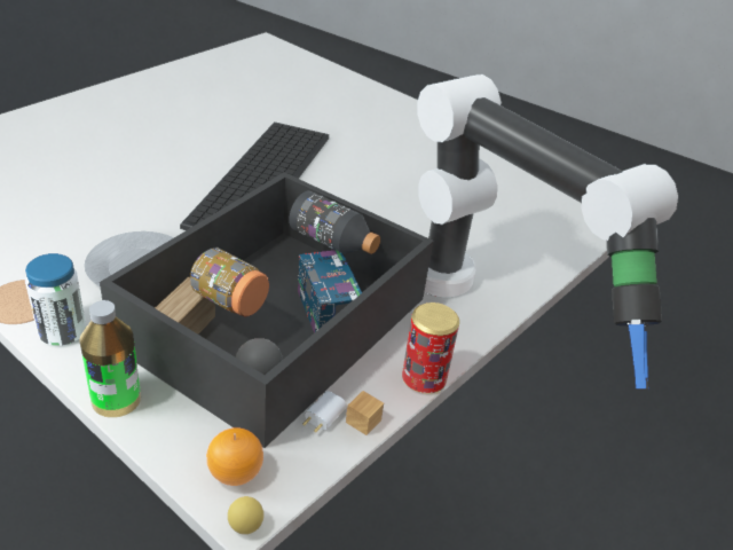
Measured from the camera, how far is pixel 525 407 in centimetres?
206.5

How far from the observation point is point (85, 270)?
1.23 meters

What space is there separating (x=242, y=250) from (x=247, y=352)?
0.946 ft

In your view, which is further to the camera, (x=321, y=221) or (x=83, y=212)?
(x=83, y=212)

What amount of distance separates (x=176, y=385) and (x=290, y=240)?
39.5 centimetres

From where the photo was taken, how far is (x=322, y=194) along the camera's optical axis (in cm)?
128.1

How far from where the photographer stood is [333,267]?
119.3 centimetres

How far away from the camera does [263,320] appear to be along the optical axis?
3.931 feet

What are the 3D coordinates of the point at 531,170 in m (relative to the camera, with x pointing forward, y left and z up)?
(1.094, -0.232, 0.147)

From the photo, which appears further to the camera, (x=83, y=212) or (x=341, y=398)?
(x=83, y=212)

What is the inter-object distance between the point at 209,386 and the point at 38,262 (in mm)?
303

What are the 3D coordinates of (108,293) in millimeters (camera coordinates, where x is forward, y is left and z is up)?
(1055, 356, -26)

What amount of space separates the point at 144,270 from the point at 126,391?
0.618 feet

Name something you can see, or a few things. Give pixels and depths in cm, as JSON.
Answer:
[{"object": "bottle", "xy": [331, 224], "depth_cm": 118.9}, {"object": "coaster", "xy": [9, 304], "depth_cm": 117.0}, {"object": "box", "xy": [325, 285], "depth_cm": 115.6}, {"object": "ball", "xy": [245, 515], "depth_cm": 88.2}]

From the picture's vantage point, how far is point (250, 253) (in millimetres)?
1322

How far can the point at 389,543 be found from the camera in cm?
170.4

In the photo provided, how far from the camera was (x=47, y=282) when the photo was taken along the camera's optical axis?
1.04 meters
